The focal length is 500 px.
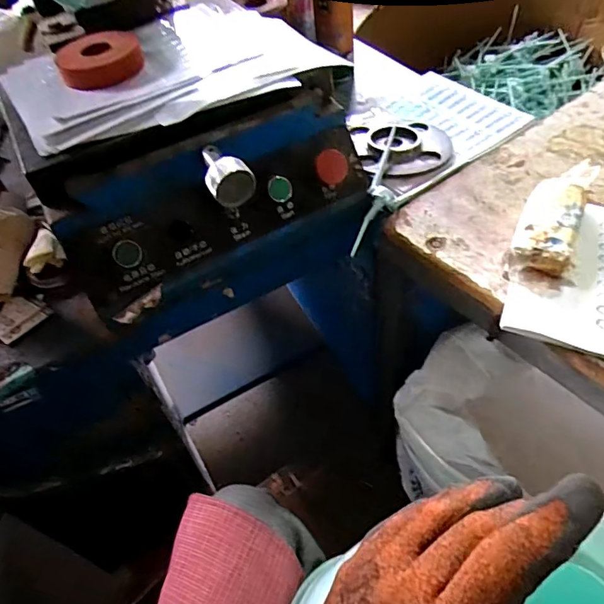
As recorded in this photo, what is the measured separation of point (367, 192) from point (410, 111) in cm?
23.0

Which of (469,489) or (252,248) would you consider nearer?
(469,489)

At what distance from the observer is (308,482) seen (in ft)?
3.15

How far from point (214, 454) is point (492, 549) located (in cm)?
101.8

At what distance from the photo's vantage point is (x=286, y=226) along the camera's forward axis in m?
0.59

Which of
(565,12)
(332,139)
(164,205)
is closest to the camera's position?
(164,205)

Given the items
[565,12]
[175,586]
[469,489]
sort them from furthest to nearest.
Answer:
[565,12]
[175,586]
[469,489]

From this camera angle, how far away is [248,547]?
0.44 meters

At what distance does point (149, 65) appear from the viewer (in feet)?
1.99

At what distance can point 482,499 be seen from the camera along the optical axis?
223 millimetres

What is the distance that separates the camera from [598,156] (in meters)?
0.64

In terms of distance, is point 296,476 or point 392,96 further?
point 296,476

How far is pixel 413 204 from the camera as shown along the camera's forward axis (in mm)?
605

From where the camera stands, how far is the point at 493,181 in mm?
622

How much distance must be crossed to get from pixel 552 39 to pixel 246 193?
1062 mm

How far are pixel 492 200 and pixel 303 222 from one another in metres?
0.23

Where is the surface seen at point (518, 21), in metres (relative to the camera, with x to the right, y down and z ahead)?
(0.527, -0.682, 1.218)

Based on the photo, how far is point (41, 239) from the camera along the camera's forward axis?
57.3cm

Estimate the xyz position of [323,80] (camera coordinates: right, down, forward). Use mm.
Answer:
(25, -259, 584)

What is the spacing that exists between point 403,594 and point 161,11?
746 mm

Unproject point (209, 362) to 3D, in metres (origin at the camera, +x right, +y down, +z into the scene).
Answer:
(-0.206, 0.135, 1.118)

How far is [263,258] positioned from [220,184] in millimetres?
141

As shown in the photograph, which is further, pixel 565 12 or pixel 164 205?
pixel 565 12
